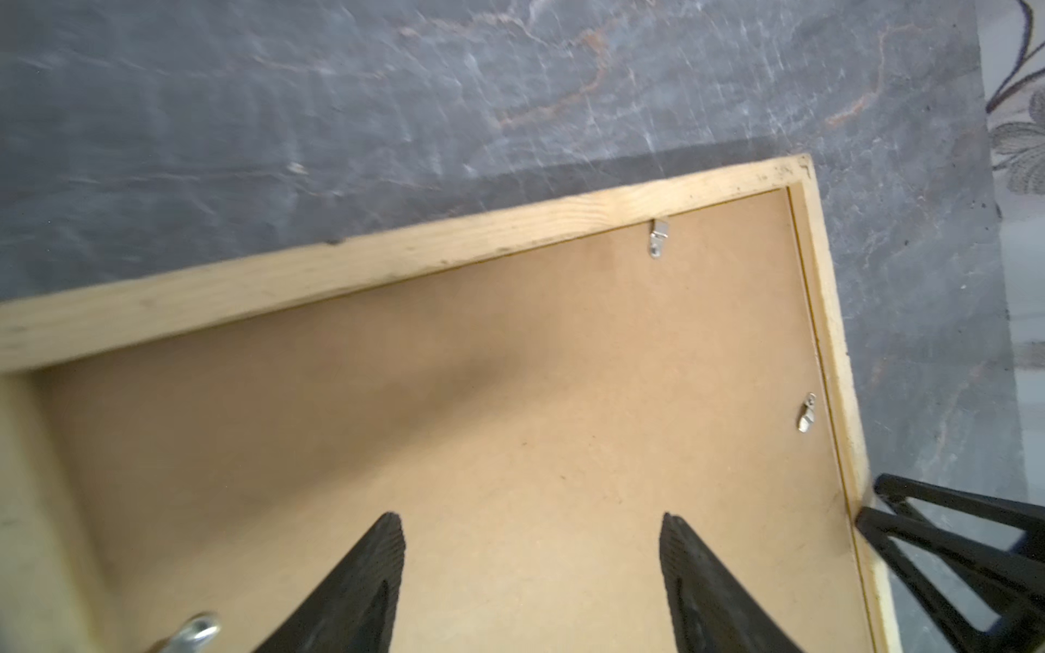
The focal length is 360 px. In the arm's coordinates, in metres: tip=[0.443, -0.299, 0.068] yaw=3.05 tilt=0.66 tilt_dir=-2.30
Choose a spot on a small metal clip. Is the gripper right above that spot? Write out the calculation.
Small metal clip: pixel (658, 234)
Spot straight below the gripper: (480, 478)
Gap right in the image ≈ 0.085 m
Gap up in the image ≈ 0.093 m
Image right, in the arm's axes = (cos(yaw), sin(yaw)) = (cos(3.05), sin(3.05)) = (-0.996, 0.091)
Image up, in the arm's axes = (-sin(yaw), cos(yaw)) = (-0.091, -0.996)
Move = gap right × image right + gap up × image up = 0.085 × (-0.996, 0.091) + 0.093 × (-0.091, -0.996) = (-0.093, -0.085) m
New position = tip + move = (0.443, -0.299) + (-0.093, -0.085) = (0.350, -0.384) m
Distance to move = √((-0.093)² + (-0.085)²) = 0.126 m
Lined up (within 0.02 m)? 0.126 ≥ 0.02, so no
